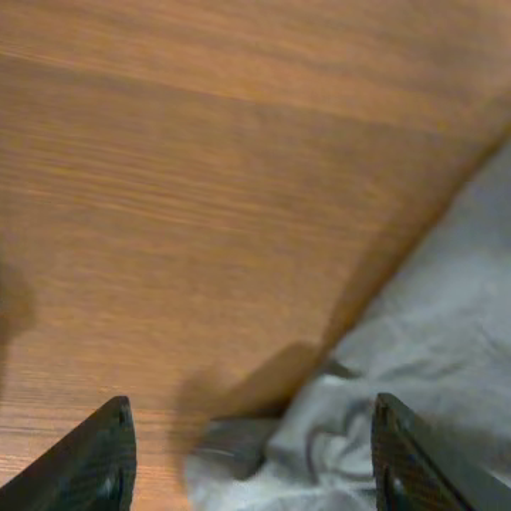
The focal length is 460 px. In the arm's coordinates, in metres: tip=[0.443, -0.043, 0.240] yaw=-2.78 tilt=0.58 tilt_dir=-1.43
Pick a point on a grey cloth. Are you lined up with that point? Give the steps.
Grey cloth: at (506, 335)
Spot straight below the gripper: (205, 339)
Error right in the picture ≈ 0.243 m
Error up in the picture ≈ 0.002 m
Picture right, in the arm's axes = (cos(yaw), sin(yaw)) = (cos(-2.78), sin(-2.78)) = (-0.935, -0.354)
Picture up, in the arm's axes = (-sin(yaw), cos(yaw)) = (0.354, -0.935)
Move = error right · picture right + error up · picture up = 0.243 · (-0.935, -0.354) + 0.002 · (0.354, -0.935) = (-0.226, -0.088) m
Target = tip + move = (0.443, -0.043) + (-0.226, -0.088) = (0.217, -0.131) m
Distance to move = √((-0.226)² + (-0.088)²) = 0.243 m
Lined up (within 0.02 m)? 0.243 ≥ 0.02, so no
